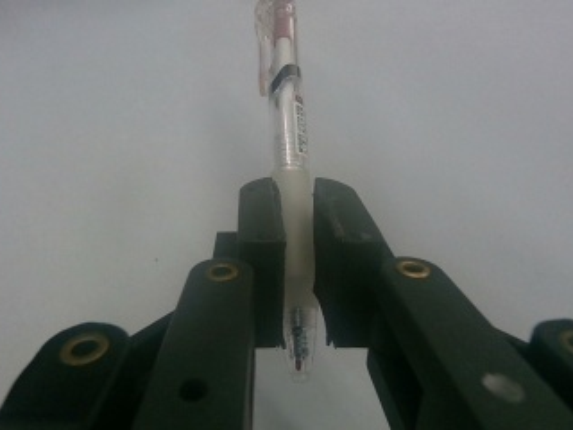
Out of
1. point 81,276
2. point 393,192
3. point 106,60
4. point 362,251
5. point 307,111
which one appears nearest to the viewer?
point 362,251

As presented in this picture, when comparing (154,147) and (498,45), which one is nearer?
(154,147)

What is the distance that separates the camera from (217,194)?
0.173 metres

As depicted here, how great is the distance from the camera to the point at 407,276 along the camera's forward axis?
73 mm

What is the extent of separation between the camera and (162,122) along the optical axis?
0.647 feet

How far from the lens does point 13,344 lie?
0.433 ft

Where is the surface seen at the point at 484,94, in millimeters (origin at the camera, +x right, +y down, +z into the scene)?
(108, -66, 217)

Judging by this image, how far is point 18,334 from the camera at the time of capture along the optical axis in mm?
134

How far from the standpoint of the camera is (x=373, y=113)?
0.206 meters

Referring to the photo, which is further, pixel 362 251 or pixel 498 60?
pixel 498 60

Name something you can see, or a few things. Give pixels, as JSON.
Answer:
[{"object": "pen", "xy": [287, 135]}]

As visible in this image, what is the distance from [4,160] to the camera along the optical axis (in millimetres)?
179

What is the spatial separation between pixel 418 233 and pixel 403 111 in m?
0.075

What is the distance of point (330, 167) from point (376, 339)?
115 millimetres

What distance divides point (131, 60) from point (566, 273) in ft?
0.797

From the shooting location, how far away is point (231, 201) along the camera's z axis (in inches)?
6.73

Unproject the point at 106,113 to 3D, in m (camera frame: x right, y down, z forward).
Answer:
(-0.095, -0.053, 0.200)

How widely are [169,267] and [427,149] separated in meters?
0.133
